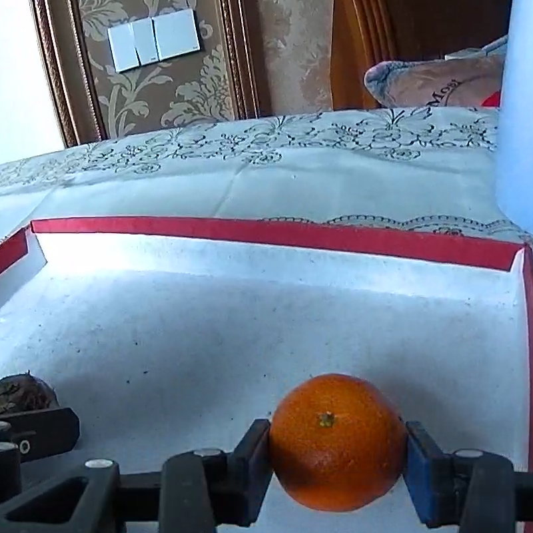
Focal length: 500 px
Question: With the gripper opened to 1.7cm, will the tangerine fit between the fingers? Format: JSON
Answer: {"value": false}

